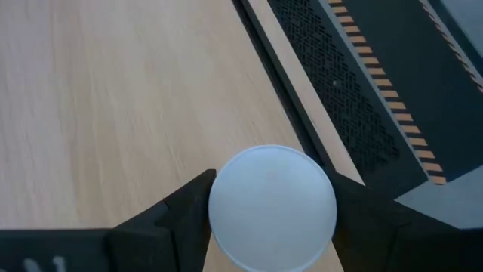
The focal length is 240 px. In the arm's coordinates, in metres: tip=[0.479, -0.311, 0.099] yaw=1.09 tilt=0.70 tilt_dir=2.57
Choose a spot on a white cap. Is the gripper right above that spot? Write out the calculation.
White cap: pixel (272, 208)
Spot straight below the gripper: (267, 178)
Error right in the picture ≈ -0.003 m
Error up in the picture ≈ -0.014 m
Picture right, in the arm's axes = (cos(yaw), sin(yaw)) = (cos(1.09), sin(1.09)) = (0.462, 0.887)
Picture up, in the arm's axes = (-sin(yaw), cos(yaw)) = (-0.887, 0.462)
Move = error right × picture right + error up × picture up = -0.003 × (0.462, 0.887) + (-0.014) × (-0.887, 0.462) = (0.011, -0.009) m
New position = tip + move = (0.479, -0.311) + (0.011, -0.009) = (0.490, -0.320) m
Distance to move = √(0.011² + (-0.009)²) = 0.014 m
Lined up (within 0.02 m)? 0.014 < 0.02, so yes
